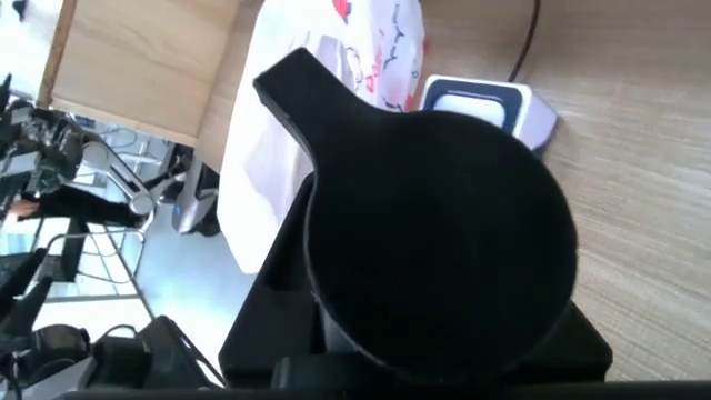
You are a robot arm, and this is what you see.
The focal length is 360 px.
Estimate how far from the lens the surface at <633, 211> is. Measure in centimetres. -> about 25.3 centimetres
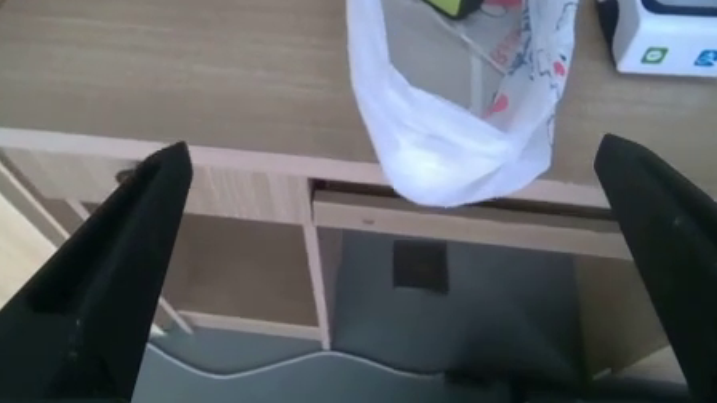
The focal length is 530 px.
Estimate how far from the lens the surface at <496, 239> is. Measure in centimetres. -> about 53.0 centimetres
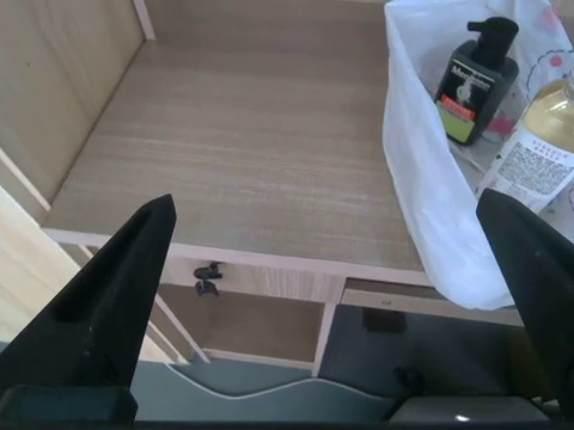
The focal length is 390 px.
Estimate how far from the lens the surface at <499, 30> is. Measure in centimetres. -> about 36.7 centimetres
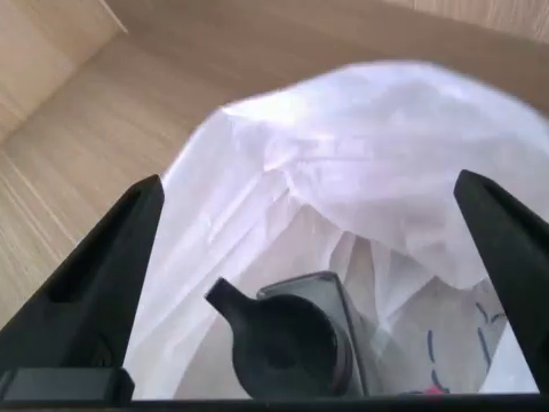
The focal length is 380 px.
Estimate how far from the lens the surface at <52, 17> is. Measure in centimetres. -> about 39.0 centimetres
